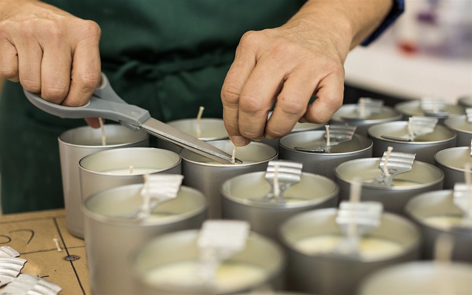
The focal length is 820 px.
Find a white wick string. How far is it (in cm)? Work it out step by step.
Position in the image: (198, 120)
Opposite edges: (198, 137), (200, 106)
Span in the image = sqrt((200 - 198)**2 + (137 - 106)**2) = 31 px
Physical span ~ 2.9 cm
Depth = focal length * physical span / span in the image = 820 * 2.9 / 31 = 76.7 cm
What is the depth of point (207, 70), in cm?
90.7
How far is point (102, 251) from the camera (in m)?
0.526
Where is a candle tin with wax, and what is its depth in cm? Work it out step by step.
Position in the image: (274, 211)
Opposite edges: (223, 205), (338, 192)
Span in the image = sqrt((338 - 223)**2 + (205 - 192)**2) = 116 px
Physical span ~ 7.7 cm
Depth = focal length * physical span / span in the image = 820 * 7.7 / 116 = 54.4 cm
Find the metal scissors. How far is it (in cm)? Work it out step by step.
Position in the image: (129, 120)
Opposite edges: (23, 89), (240, 161)
Span in the image = sqrt((240 - 23)**2 + (161 - 89)**2) = 229 px
Physical span ~ 19.4 cm
Depth = focal length * physical span / span in the image = 820 * 19.4 / 229 = 69.5 cm
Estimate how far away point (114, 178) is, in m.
0.591
